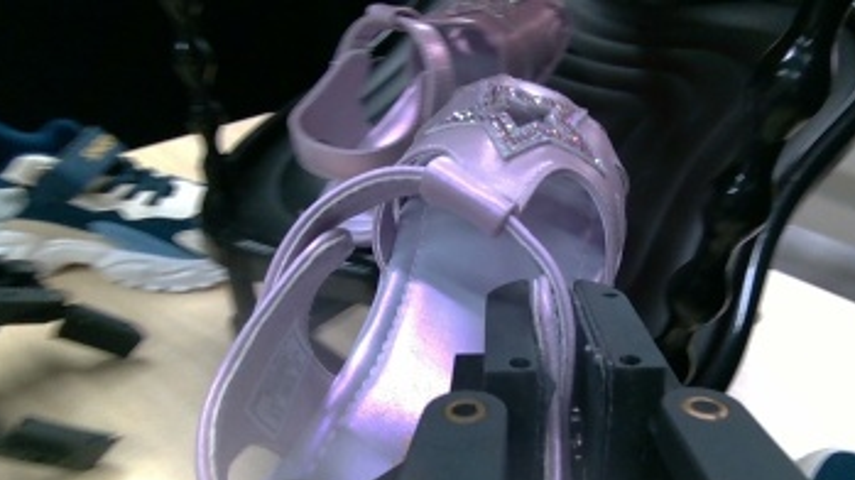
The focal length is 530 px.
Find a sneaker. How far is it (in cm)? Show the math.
Position in the image: (101, 214)
Opposite edges: (94, 269), (114, 138)
Size in pixels = √((114 - 94)² + (269 - 138)²) = 133 px
Physical size ≈ 9.0 cm
Distance from the camera = focal length × physical size / size in pixels = 530 × 9.0 / 133 = 35.9 cm
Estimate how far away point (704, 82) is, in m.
0.277
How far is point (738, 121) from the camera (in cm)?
26.4
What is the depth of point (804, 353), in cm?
39.4
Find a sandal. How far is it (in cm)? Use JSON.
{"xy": [474, 202], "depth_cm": 10.1}
